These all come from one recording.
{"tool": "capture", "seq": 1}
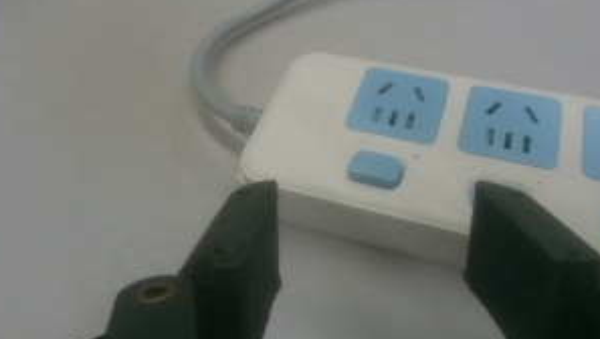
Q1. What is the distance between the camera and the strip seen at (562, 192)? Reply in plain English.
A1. The strip seen at (562, 192) has a depth from the camera of 13.6 centimeters.

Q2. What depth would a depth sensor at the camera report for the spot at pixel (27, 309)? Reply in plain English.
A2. From where the picture was taken, the spot at pixel (27, 309) is about 17.2 centimeters away.

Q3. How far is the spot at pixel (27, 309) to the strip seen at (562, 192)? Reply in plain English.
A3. The strip seen at (562, 192) lies at a distance from the spot at pixel (27, 309) of about 19.7 centimeters.

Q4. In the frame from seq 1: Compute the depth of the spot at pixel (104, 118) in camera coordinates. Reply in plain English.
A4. In camera coordinates, the spot at pixel (104, 118) has a depth of 22.5 centimeters.

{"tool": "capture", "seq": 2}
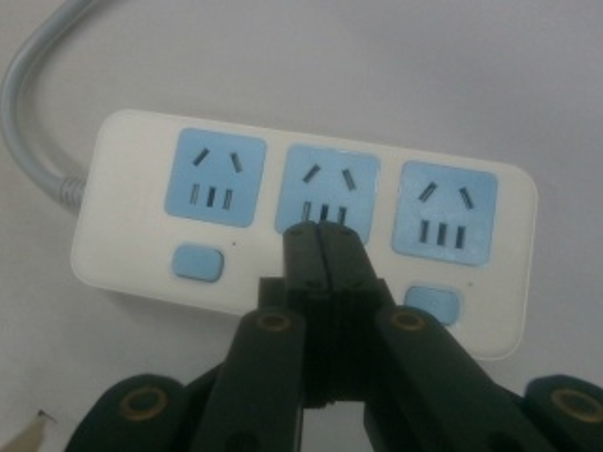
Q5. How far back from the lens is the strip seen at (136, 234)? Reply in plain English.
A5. From where the picture was taken, the strip seen at (136, 234) is about 14.9 centimeters away.

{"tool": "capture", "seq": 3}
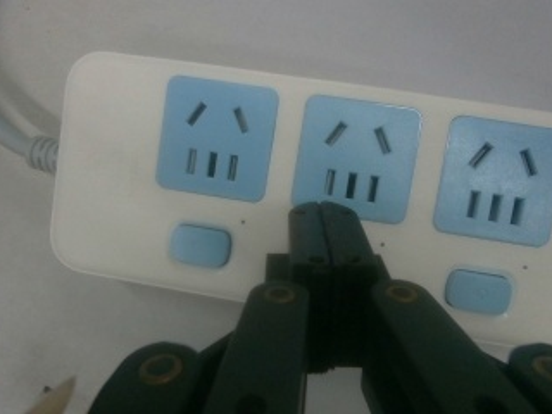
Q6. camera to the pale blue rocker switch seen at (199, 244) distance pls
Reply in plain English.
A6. The range from the camera to the pale blue rocker switch seen at (199, 244) is 11.4 centimeters.

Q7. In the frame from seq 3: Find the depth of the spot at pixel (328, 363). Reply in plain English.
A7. Seen from the camera, the spot at pixel (328, 363) lies at a depth of 8.0 centimeters.

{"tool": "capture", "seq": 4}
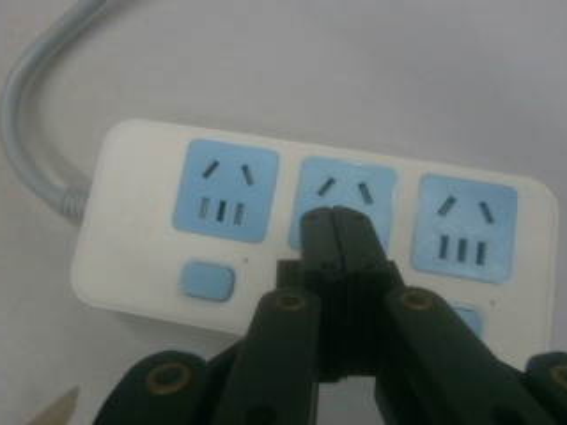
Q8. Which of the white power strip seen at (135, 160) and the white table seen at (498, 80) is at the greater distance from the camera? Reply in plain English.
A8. For the white power strip seen at (135, 160) versus the white table seen at (498, 80), the deeper object is the white table.

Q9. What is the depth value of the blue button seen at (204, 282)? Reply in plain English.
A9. From where the picture was taken, the blue button seen at (204, 282) is about 13.2 centimeters away.

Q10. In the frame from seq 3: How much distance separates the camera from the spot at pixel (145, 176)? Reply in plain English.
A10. The camera is separated from the spot at pixel (145, 176) by 11.5 centimeters.

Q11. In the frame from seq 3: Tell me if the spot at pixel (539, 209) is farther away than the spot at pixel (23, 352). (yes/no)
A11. no

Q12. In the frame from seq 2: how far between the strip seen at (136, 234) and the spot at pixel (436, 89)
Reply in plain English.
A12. The direct distance between the strip seen at (136, 234) and the spot at pixel (436, 89) works out to 14.1 centimeters.

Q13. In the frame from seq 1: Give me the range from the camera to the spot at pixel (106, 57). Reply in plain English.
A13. The image puts the spot at pixel (106, 57) at a depth of 25.1 centimeters.

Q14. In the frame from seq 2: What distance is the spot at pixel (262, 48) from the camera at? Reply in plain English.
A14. Looking through the camera, the spot at pixel (262, 48) is about 18.8 centimeters away.

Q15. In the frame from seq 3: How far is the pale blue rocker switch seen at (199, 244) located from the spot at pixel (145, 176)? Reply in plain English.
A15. The straight-line distance between the pale blue rocker switch seen at (199, 244) and the spot at pixel (145, 176) is 2.6 centimeters.

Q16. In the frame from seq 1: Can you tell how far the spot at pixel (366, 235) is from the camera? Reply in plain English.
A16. Relative to the camera, the spot at pixel (366, 235) sits at a depth of 15.6 centimeters.

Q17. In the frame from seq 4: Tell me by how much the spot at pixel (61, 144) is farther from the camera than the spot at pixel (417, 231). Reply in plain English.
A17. The difference in camera distance, the spot at pixel (61, 144) minus the spot at pixel (417, 231), is 4.7 centimeters.

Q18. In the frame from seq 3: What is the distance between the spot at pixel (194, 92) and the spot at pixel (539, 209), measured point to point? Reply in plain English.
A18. The direct distance between the spot at pixel (194, 92) and the spot at pixel (539, 209) works out to 10.6 centimeters.

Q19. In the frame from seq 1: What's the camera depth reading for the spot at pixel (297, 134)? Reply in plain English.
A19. As far as I can tell, the spot at pixel (297, 134) is 16.6 centimeters from the camera.

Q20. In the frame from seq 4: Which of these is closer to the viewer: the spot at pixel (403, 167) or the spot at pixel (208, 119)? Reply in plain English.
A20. Depth-wise, of the spot at pixel (403, 167) and the spot at pixel (208, 119), the nearer is the spot at pixel (403, 167).

